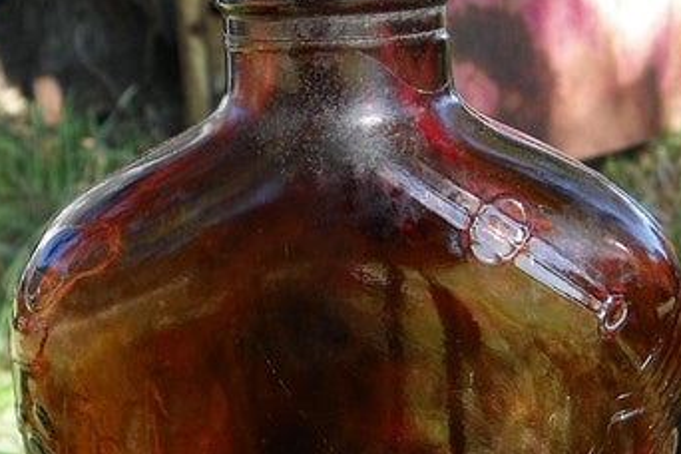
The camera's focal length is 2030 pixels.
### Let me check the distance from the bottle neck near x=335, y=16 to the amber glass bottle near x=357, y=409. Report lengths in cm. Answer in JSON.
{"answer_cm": 5.4}

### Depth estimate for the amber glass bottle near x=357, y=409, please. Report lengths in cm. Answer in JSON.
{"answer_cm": 27.9}

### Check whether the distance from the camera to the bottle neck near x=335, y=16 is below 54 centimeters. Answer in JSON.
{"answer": true}

